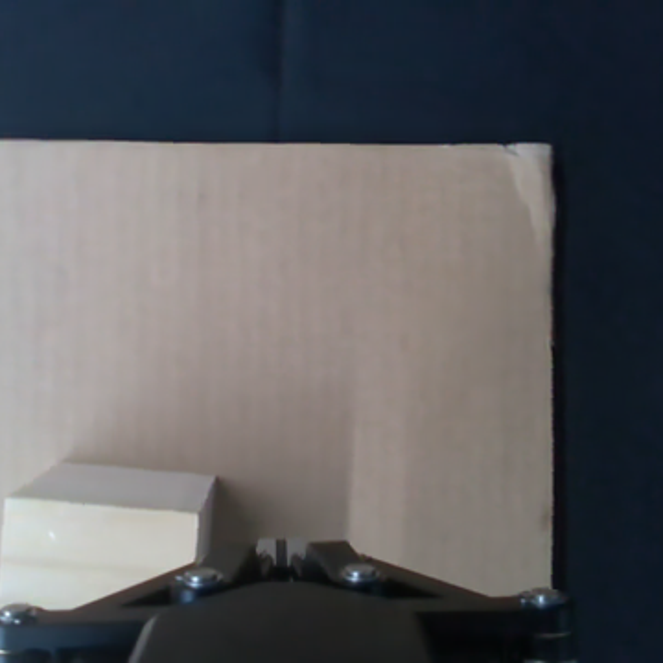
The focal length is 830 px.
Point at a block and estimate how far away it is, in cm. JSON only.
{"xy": [107, 535], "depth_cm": 25.7}
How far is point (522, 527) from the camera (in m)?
0.320
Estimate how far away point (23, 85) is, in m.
0.322
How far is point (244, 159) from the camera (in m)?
0.320
